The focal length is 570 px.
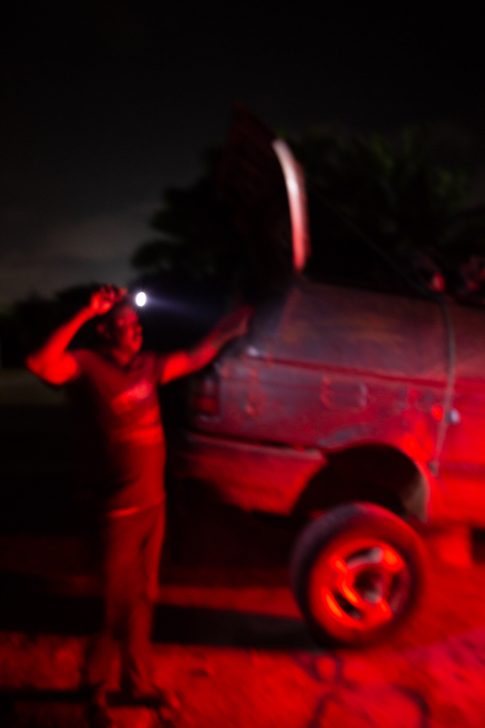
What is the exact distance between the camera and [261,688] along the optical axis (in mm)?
2758

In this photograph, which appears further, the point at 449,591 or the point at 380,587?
the point at 449,591

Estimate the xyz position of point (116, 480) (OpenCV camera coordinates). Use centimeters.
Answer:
(-54, 50, 246)

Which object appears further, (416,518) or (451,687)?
(416,518)

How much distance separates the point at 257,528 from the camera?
483 centimetres

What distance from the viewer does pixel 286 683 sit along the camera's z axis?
280cm

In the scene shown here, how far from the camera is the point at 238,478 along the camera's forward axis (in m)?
3.18

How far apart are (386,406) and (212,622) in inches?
63.6

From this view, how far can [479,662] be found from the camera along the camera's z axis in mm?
3035

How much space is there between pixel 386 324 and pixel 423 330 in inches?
9.2

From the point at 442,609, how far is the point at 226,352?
2.12m

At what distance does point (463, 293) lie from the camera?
4633 millimetres

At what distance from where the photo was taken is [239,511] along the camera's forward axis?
421 centimetres

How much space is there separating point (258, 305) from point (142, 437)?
1.15 meters

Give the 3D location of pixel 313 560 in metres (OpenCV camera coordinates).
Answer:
(0.38, 1.05, 3.03)

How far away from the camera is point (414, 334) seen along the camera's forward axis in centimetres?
331

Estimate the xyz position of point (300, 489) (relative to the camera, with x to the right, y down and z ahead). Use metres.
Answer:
(0.33, 0.71, 3.22)

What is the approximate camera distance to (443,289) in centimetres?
479

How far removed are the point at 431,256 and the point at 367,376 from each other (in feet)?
10.7

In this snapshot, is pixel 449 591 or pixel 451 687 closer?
pixel 451 687

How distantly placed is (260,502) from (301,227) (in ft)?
5.16
